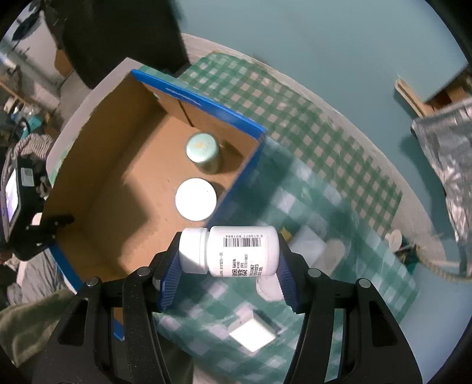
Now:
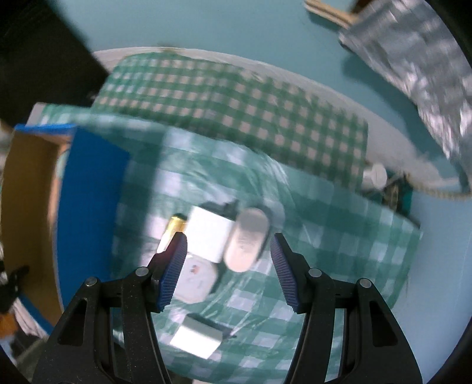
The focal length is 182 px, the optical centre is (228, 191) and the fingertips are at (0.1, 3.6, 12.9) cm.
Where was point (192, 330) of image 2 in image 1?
[259, 324]
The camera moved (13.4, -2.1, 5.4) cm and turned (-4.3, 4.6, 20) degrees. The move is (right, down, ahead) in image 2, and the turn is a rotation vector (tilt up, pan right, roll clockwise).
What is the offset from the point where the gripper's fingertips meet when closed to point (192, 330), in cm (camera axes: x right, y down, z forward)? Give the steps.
Match in image 1: (259, 324)
Lens distortion: too large to triangulate
Estimated depth: about 17.5 cm
Right of the camera: about -4.5 cm
Down from the camera: about 17.5 cm
From the fingertips = (right, down, depth) - fingertips = (-4.5, 17.5, 17.5) - (0.1, 3.6, 12.9) = (-4.6, 13.9, 4.6) cm
Is that point where the fingertips would close? no
